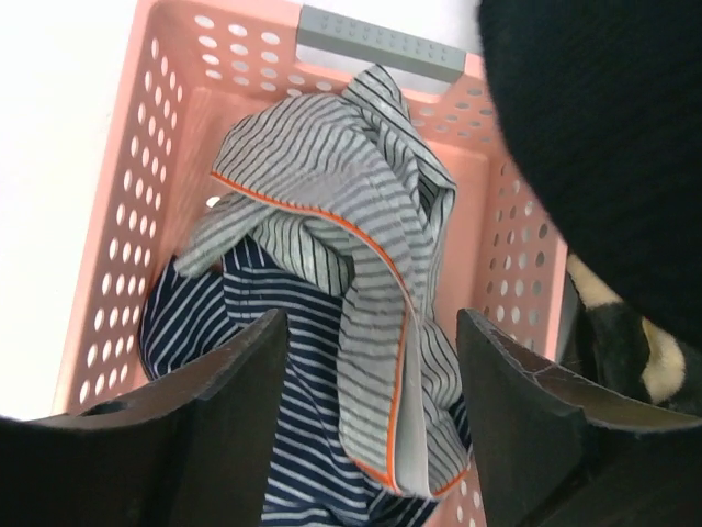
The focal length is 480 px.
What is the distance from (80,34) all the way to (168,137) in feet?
0.289

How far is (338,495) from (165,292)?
5.25 inches

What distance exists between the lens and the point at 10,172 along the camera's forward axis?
26.2 cm

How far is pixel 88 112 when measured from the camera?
0.270 meters

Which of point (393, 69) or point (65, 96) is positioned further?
point (65, 96)

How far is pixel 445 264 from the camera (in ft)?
0.984

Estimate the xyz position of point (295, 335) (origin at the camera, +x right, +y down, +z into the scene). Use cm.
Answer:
(-2.6, 3.4, 22.8)

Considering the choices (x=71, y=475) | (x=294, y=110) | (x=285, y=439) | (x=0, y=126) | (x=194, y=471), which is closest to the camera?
(x=71, y=475)

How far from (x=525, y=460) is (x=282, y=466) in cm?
16.0

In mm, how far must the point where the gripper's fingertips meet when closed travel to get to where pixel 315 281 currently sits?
90

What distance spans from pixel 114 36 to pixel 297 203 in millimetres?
168

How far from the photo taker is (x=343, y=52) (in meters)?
0.222

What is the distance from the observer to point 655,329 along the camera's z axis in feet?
0.733

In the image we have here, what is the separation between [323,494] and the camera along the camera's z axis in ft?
0.708

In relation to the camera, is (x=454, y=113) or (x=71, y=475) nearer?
(x=71, y=475)

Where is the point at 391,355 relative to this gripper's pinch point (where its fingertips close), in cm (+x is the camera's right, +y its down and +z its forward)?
(1.0, 2.0, 4.3)

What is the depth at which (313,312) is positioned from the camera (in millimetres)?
236

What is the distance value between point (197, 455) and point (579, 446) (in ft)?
0.183

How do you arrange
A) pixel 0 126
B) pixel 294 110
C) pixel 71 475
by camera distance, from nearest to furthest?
pixel 71 475 < pixel 294 110 < pixel 0 126

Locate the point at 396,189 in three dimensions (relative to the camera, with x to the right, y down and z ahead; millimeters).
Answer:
(20, -32, 206)

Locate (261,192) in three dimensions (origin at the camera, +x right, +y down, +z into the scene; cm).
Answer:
(-4.1, -3.3, 22.4)

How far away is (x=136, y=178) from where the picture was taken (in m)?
0.215

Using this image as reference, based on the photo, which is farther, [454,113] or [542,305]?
[454,113]

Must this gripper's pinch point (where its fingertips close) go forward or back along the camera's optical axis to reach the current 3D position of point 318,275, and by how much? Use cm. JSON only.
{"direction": "forward", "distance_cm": 8.5}

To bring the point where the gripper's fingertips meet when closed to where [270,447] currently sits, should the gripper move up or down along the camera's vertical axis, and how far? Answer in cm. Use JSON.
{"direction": "down", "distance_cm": 3.0}

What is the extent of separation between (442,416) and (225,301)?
12.8cm

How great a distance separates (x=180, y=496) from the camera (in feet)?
0.226
